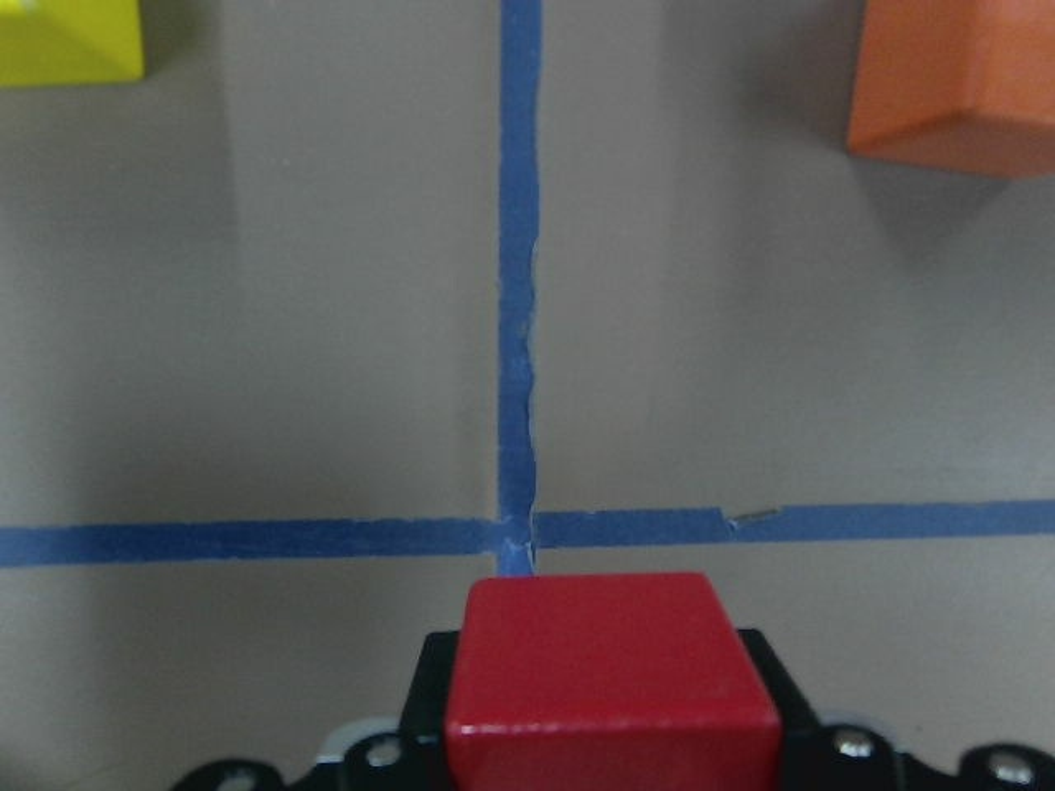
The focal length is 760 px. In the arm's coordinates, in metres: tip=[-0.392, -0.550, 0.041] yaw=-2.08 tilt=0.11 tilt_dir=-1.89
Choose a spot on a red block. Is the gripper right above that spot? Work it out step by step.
Red block: pixel (617, 683)
Going straight down, the gripper lands at: (563, 602)
Gap right in the picture ~ -0.003 m
Gap up in the picture ~ 0.017 m, after correcting for the viewing angle (in raw pixels, the point is below the landing spot)
Picture right, in the arm's axes = (cos(yaw), sin(yaw)) = (cos(-2.08), sin(-2.08)) = (-0.487, -0.873)
Picture up, in the arm's axes = (-sin(yaw), cos(yaw)) = (0.873, -0.487)
Move = gap right * picture right + gap up * picture up = -0.003 * (-0.487, -0.873) + 0.017 * (0.873, -0.487) = (0.016, -0.006) m
Target = tip + move = (-0.392, -0.550) + (0.016, -0.006) = (-0.376, -0.556) m
Length of the move = sqrt(0.016**2 + (-0.006)**2) = 0.017 m
Lined up (within 0.02 m)? 0.017 < 0.02, so yes
